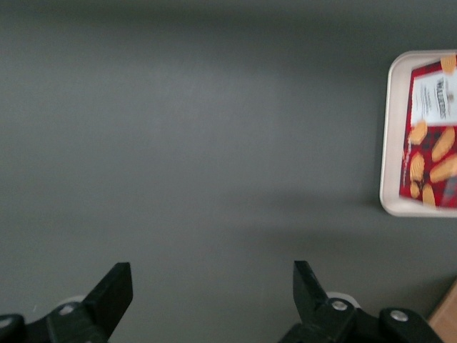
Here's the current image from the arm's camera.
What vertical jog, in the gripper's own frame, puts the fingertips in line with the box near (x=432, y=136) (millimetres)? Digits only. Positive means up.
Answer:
+68
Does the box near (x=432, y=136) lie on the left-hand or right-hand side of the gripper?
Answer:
right
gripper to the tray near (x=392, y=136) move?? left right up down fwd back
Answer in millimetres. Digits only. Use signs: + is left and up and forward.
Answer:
-288, +67, +316
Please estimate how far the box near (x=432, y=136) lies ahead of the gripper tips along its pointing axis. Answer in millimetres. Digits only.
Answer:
270
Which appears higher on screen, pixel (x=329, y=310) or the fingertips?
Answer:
the fingertips
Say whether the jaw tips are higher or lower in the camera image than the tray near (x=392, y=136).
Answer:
lower
